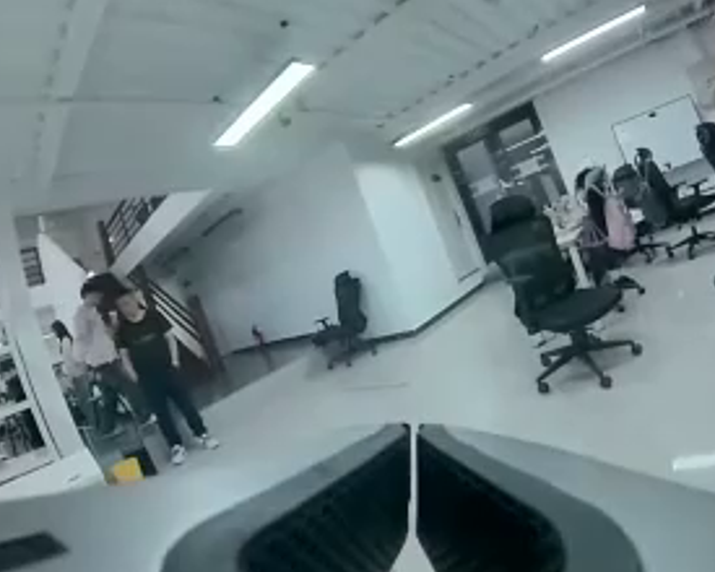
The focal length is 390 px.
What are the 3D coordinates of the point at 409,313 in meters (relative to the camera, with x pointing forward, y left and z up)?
(4.752, -0.624, -0.337)

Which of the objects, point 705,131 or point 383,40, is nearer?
point 705,131

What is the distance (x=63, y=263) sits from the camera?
4939 millimetres

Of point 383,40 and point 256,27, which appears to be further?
point 383,40

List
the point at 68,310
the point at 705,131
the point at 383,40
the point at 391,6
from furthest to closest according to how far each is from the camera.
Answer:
the point at 68,310 > the point at 383,40 > the point at 391,6 > the point at 705,131

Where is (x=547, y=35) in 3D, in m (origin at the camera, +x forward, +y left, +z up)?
(3.407, -1.997, 2.707)

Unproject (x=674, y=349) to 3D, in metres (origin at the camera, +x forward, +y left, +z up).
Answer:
(1.810, -1.776, -0.413)

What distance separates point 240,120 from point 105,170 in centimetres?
173.8

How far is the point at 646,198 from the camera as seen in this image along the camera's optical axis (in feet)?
10.333

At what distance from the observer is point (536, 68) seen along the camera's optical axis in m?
3.997

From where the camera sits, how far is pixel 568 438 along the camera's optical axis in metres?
1.630

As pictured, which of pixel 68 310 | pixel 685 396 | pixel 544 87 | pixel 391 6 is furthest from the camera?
pixel 68 310

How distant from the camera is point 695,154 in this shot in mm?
3565

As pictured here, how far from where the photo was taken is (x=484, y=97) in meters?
4.362

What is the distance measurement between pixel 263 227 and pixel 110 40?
3416mm

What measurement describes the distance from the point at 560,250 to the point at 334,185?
3083 millimetres

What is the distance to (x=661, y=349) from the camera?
187.8 cm

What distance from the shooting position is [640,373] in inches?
70.46

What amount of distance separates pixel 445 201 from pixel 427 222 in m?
0.379

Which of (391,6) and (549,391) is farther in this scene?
(391,6)

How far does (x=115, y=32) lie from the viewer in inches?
75.86

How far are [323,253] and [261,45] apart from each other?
110.75 inches

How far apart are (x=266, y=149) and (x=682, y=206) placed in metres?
4.548
